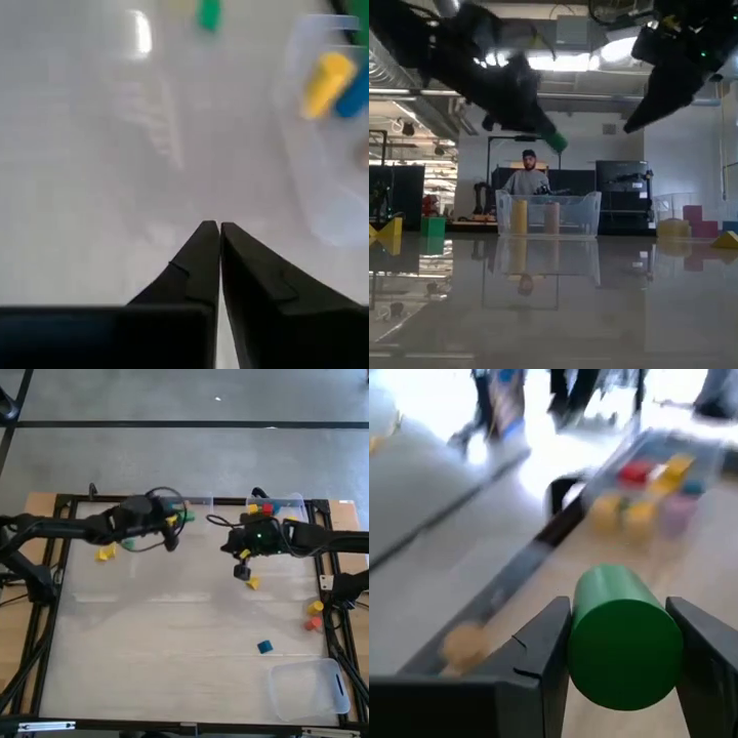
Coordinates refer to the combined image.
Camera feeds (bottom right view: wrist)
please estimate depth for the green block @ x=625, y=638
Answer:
3.2in, roughly.
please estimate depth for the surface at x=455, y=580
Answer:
11.3in, roughly.
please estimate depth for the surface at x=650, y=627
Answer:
3.2in, roughly.
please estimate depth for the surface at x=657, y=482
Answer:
18.3in, roughly.
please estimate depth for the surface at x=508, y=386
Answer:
101.3in, roughly.
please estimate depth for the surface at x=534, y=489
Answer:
82.2in, roughly.
